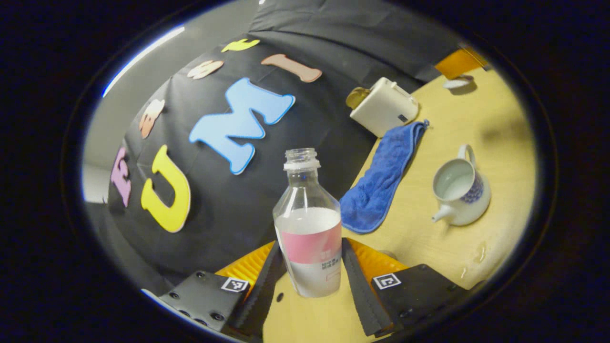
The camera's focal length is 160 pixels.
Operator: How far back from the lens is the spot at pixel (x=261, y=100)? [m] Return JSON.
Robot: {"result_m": 0.519}
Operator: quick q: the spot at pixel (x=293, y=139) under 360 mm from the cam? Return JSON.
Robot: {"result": false}
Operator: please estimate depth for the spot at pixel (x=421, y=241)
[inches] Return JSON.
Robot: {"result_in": 6.8}
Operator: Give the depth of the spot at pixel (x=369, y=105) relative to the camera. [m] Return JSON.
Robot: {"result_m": 0.412}
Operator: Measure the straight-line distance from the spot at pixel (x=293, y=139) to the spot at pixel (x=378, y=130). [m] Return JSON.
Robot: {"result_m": 0.319}
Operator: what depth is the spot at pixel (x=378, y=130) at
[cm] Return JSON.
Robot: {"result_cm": 50.5}
